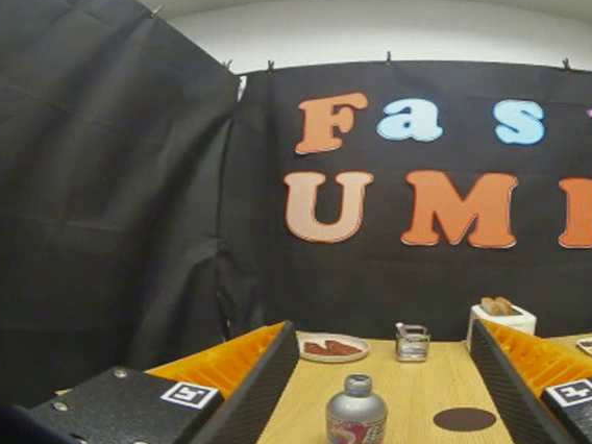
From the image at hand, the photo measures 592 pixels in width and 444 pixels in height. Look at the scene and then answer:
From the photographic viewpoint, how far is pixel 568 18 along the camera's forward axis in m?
1.166

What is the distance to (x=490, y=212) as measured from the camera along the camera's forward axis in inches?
35.55

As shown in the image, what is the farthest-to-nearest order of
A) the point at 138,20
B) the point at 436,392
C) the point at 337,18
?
the point at 337,18
the point at 138,20
the point at 436,392

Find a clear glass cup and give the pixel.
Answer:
[413,342]

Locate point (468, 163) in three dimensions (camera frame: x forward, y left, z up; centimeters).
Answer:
(95.3, -53.3, 21.2)

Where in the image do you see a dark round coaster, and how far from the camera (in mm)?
(464, 419), 407 mm

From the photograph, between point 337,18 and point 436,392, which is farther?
point 337,18

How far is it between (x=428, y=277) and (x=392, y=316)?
184 millimetres

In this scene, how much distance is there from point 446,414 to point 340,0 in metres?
2.199

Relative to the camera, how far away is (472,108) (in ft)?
3.165

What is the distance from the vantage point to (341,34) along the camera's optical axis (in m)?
1.538

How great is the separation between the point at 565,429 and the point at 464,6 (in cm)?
208.8

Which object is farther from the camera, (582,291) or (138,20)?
(138,20)

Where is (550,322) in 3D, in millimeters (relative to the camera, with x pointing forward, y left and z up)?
(765, -732, -365)

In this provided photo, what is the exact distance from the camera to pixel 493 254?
884 millimetres

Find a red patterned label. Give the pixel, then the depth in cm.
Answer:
[355,420], 32.2 cm

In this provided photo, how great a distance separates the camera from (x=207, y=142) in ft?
4.231

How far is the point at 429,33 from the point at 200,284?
1.679 meters

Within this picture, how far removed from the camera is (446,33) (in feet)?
4.427

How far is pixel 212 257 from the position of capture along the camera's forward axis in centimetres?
124.2
